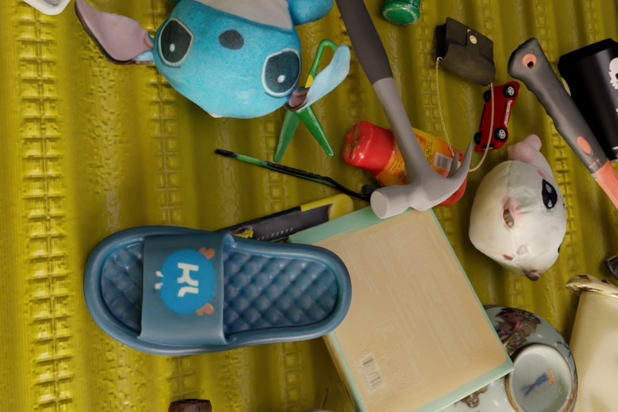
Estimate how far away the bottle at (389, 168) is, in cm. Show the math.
Opposite edges: (344, 137), (467, 181)
Real size across the line of sight ≈ 13.4 cm
Size in the image = √((467 − 344)² + (181 − 137)²) = 131 px
Focal length ≈ 710 px
Depth = focal length × real size ÷ size in the image = 710 × 13.4 ÷ 131 = 72.6 cm
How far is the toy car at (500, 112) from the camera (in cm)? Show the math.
Opposite edges: (506, 82), (491, 149)
Real size across the line of sight ≈ 8.0 cm
Size in the image = √((506 − 491)² + (149 − 82)²) = 69 px
Depth = focal length × real size ÷ size in the image = 710 × 8.0 ÷ 69 = 82.3 cm
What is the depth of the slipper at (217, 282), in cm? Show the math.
Opposite edges: (83, 291), (351, 291)
Real size across the line of sight ≈ 21.6 cm
Size in the image = 351 − 83 = 268 px
Depth = focal length × real size ÷ size in the image = 710 × 21.6 ÷ 268 = 57.2 cm
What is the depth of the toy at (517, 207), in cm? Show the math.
Opposite edges: (530, 134), (530, 280)
Real size across the line of sight ≈ 16.2 cm
Size in the image = 280 − 134 = 146 px
Depth = focal length × real size ÷ size in the image = 710 × 16.2 ÷ 146 = 78.8 cm
